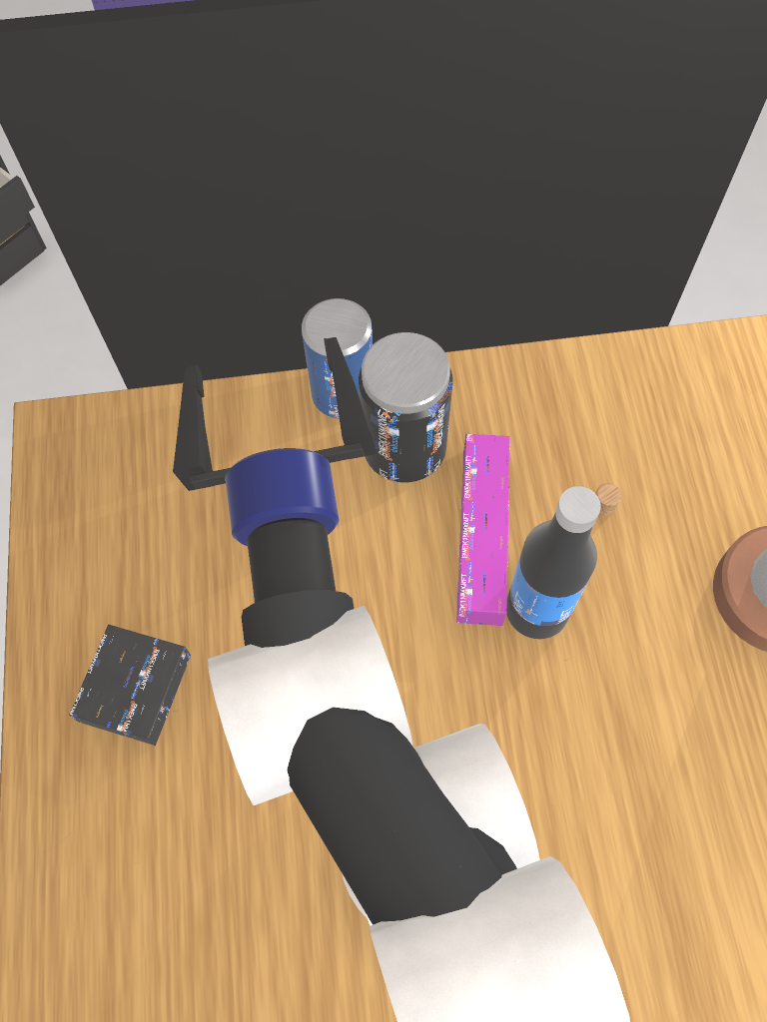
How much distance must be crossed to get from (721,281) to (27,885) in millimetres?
1783

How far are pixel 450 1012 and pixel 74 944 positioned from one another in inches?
16.84

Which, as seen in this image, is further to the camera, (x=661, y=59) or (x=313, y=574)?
(x=661, y=59)

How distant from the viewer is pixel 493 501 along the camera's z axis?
910 millimetres

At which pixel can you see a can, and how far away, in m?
[350, 337], 0.890 m

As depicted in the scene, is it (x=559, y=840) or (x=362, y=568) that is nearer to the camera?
(x=559, y=840)

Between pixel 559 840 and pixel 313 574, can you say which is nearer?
pixel 313 574

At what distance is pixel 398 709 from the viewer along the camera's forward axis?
628 millimetres

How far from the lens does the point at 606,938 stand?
786mm

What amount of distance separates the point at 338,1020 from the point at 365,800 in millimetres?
296

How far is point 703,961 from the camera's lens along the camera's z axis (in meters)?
0.778

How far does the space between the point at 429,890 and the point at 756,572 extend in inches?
18.69

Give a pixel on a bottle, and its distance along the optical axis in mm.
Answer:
(554, 566), 752 mm

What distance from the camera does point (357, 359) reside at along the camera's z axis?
901 millimetres

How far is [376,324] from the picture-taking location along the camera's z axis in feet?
5.136

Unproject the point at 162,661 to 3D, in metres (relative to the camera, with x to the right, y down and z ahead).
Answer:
(-0.198, 0.134, 0.859)

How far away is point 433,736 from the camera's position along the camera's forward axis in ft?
2.811

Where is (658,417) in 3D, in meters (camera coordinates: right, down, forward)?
(0.284, -0.096, 0.990)

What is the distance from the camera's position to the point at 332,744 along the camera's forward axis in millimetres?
607
